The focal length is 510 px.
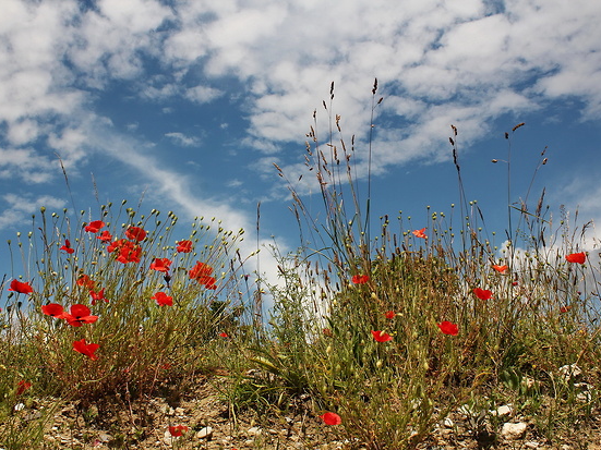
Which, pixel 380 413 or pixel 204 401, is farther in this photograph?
pixel 204 401

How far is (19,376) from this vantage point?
2.92m

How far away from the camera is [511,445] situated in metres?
2.48

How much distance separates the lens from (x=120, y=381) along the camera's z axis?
294cm

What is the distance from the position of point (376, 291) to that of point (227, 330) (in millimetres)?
1101

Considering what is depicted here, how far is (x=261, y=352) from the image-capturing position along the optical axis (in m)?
3.06

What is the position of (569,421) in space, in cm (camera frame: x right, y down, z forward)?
(138, 100, 262)

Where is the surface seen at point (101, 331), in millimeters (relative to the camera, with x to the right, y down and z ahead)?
(-1147, 619, 2898)

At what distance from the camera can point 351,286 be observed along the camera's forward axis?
3098mm

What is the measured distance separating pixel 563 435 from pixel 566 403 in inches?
8.6

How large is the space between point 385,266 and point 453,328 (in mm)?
1102

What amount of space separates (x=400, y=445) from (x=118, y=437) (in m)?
1.35

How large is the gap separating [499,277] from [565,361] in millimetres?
612

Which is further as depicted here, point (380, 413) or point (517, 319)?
point (517, 319)

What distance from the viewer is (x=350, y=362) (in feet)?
8.83

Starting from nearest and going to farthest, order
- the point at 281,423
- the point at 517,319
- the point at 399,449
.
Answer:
the point at 399,449 → the point at 281,423 → the point at 517,319

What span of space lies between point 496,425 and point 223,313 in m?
1.95

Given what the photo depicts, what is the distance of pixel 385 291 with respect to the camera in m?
3.24

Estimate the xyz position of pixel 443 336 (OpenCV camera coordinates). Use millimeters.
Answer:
(799, 624, 2857)

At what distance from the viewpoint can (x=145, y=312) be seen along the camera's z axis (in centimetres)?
317

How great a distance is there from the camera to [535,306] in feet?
10.8

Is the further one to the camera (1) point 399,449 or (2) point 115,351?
(2) point 115,351

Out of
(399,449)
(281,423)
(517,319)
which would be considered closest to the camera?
(399,449)
